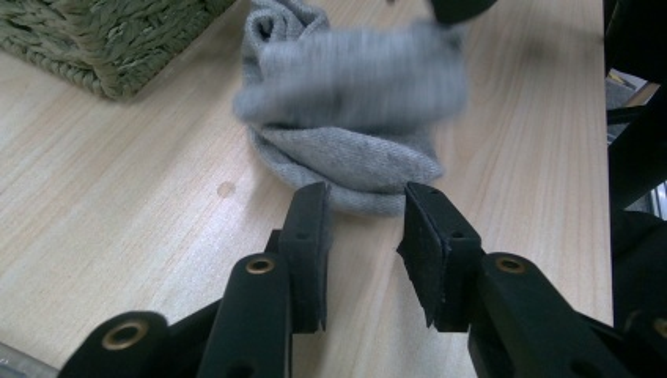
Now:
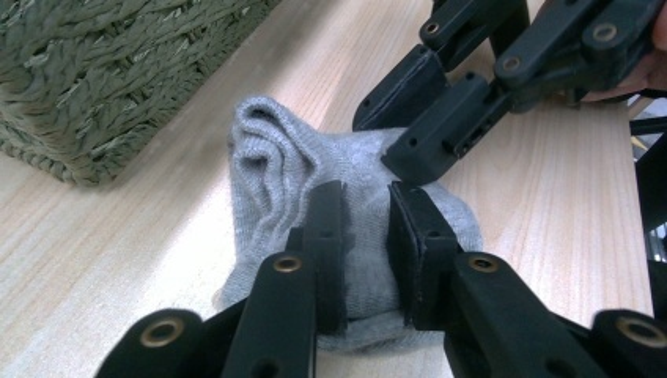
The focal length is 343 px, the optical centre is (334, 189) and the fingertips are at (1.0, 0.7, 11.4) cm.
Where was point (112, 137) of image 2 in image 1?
[133, 58]
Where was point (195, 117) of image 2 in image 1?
[203, 51]
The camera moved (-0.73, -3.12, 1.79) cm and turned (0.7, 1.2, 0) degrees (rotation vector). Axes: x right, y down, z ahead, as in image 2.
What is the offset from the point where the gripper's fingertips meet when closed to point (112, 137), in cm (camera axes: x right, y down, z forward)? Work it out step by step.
Match in image 1: (133, 58)
Lens distortion: small
Without the rotation = (133, 58) rotated by (-0.7, -1.2, 0) degrees = (124, 61)
Parallax in y = 61 − 137 = -76 px
Pixels from centre = 61 − 189 = -128 px
Depth = (focal length × move down − pixels from centre × move ahead) / parallax = (343 × (-3.12) − (-128) × 1.79) / (-76) = (-1070.16 − (-229.12)) / (-76) = -841.04 / (-76) = 11.1 cm
Right of the camera = (x − centre x) × depth / focal length = (112 − 334) × 11.1 / 343 = -7.2 cm
Down from the camera = (y − centre y) × depth / focal length = (137 − 189) × 11.1 / 343 = -1.7 cm
Offset = (right, down, depth) − fingertips = (-7.2, -1.7, 11.1) − (1.0, 0.7, 11.4) = (-8.2, -2.4, -0.3) cm
Between the fingers? no
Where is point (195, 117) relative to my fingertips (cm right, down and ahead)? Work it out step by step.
Match in image 1: (203, 51)
Lens distortion: small
Without the rotation = (203, 51) rotated by (-0.7, -1.2, 0) degrees = (195, 55)
Parallax in y = 55 − 117 = -62 px
Pixels from centre = 55 − 189 = -134 px
Depth = (focal length × move down − pixels from centre × move ahead) / parallax = (343 × (-3.12) − (-134) × 1.79) / (-62) = (-1070.16 − (-239.86)) / (-62) = -830.3 / (-62) = 13.4 cm
Right of the camera = (x − centre x) × depth / focal length = (195 − 334) × 13.4 / 343 = -5.4 cm
Down from the camera = (y − centre y) × depth / focal length = (117 − 189) × 13.4 / 343 = -2.8 cm
Offset = (right, down, depth) − fingertips = (-5.4, -2.8, 13.4) − (1.0, 0.7, 11.4) = (-6.4, -3.5, 2.0) cm
Between the fingers? no
